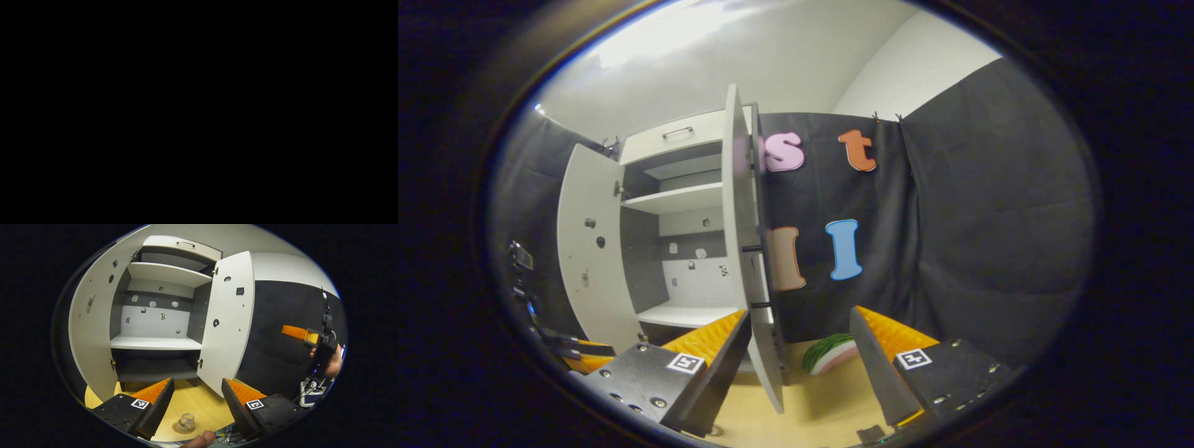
What's the camera's distance to the cabinet shelves located at 155,342? Answer in inches.
~19.2 inches
In this photo, does the wooden table located at 202,407 lie less than 31 inches from the point the shot was taken from? Write 1 for yes and 0 for no.
1
Are the camera and the spot at 222,279 separated by more than 8 inches? Write 1 for yes and 0 for no.
1
From the camera, how far is the spot at 226,295? Answer in inches.
~15.0 inches
